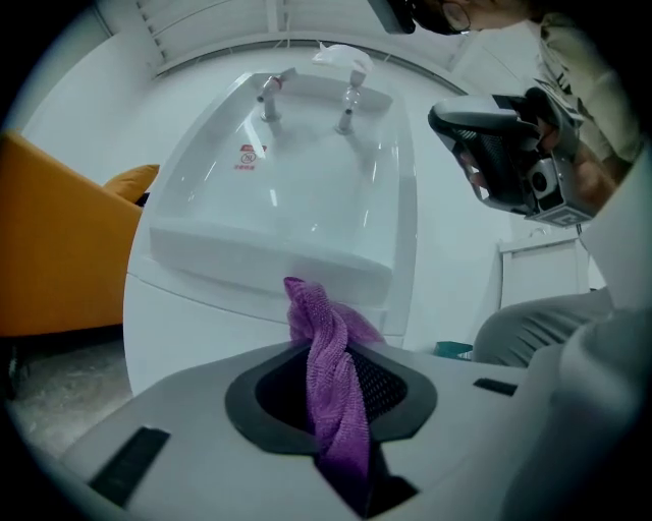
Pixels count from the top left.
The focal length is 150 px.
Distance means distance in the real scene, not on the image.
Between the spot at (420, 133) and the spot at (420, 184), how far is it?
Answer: roughly 42.9 centimetres
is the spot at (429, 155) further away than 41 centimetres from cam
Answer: yes
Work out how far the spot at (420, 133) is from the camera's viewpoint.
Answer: roughly 63.6 centimetres
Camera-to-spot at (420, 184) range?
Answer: roughly 54.5 centimetres
